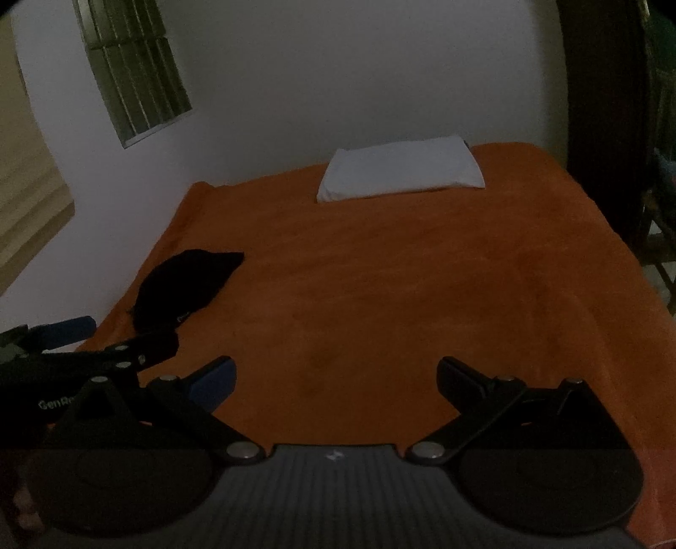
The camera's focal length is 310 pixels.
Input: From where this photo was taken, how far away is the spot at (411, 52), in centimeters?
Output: 112.7 centimeters.
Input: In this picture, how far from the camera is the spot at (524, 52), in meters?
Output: Approximately 1.019 meters.
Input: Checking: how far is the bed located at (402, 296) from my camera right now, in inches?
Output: Maybe 28.1 inches.
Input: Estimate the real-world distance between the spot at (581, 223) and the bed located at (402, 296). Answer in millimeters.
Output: Approximately 606 millimeters.
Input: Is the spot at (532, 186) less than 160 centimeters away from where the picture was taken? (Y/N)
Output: Y.
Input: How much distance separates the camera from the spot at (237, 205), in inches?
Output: I'd estimate 48.8 inches.
